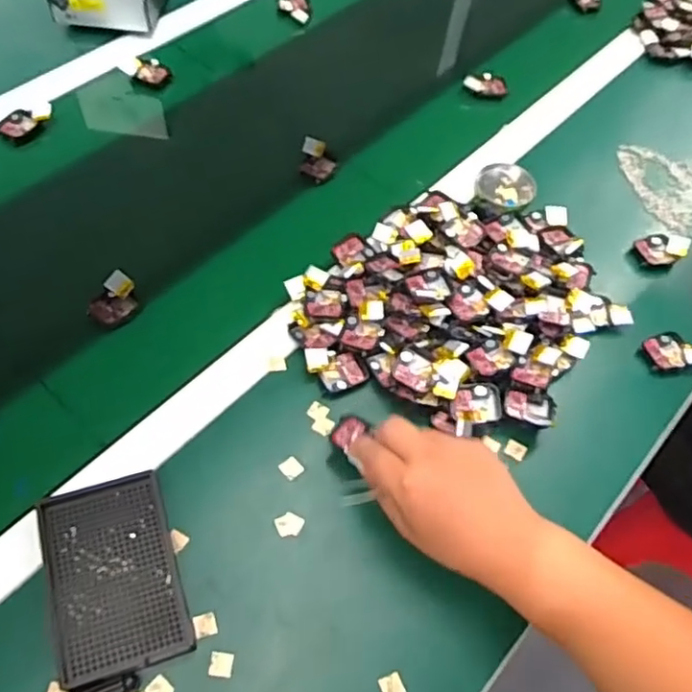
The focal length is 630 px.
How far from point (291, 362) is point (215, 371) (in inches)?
2.75

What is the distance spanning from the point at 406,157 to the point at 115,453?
468 mm

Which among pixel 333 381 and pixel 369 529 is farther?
pixel 333 381

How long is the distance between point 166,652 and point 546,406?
0.370 m

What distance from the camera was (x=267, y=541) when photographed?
485 mm

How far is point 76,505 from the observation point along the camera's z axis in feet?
1.562

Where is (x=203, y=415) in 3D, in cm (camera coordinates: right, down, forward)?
(-12.6, 6.1, 55.1)

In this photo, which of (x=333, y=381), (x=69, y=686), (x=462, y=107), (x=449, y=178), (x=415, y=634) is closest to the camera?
(x=69, y=686)

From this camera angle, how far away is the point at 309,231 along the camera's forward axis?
69.4 centimetres

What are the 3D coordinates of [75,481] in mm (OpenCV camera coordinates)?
(-220, 110, 498)

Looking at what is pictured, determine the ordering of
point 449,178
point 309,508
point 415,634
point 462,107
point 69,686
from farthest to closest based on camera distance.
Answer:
1. point 462,107
2. point 449,178
3. point 309,508
4. point 415,634
5. point 69,686

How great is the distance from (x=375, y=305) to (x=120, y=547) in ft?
0.989

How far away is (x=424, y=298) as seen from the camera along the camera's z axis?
0.568 meters

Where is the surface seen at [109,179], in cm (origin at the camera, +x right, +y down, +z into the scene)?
(-32.3, -22.6, 86.1)

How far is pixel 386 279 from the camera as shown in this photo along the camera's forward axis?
1.974 feet

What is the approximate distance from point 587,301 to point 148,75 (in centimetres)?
57.3

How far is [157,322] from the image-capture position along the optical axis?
61.5 centimetres

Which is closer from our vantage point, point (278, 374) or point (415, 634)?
point (415, 634)

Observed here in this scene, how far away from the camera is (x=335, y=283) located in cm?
60.7

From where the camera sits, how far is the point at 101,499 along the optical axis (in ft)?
1.567

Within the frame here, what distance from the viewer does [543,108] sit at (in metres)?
0.817

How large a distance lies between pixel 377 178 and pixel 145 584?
0.493 metres

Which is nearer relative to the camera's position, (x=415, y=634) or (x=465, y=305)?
(x=415, y=634)
